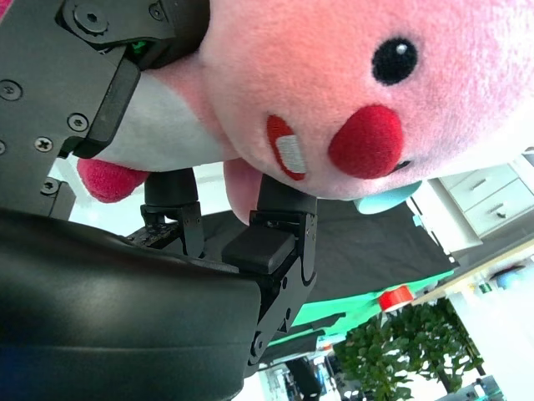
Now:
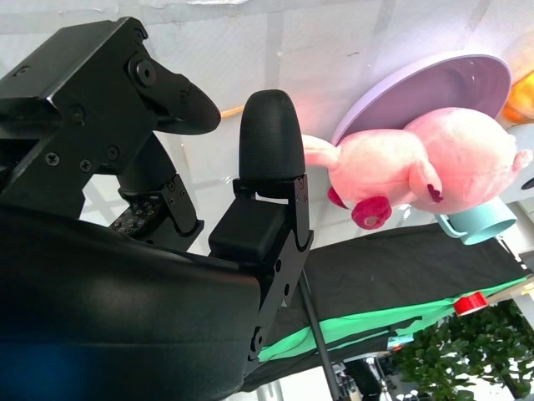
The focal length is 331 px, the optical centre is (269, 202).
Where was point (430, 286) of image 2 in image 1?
[353, 279]
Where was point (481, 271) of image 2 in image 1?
[408, 263]
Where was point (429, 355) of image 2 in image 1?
[371, 353]
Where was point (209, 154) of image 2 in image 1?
out of view
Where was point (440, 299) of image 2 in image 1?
[363, 293]
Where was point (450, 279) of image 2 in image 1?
[375, 271]
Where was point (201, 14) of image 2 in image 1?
out of view
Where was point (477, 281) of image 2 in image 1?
[403, 274]
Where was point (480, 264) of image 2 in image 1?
[407, 256]
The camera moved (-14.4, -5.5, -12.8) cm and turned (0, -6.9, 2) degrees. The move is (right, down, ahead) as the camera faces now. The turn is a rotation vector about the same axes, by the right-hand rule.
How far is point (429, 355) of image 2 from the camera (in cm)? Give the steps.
Match in image 1: (371, 353)
Lens distortion: small
With the camera's turn undone = (371, 353) rotated by (0, 6.9, -2) degrees = (422, 356)
Disparity in x = 422 − 429 = -7 px, too small to triangulate
Depth by eye ≈ 390.9 cm
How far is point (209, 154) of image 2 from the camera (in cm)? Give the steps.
Match in image 1: out of view, so can't triangulate
Depth by eye ≈ 31.2 cm
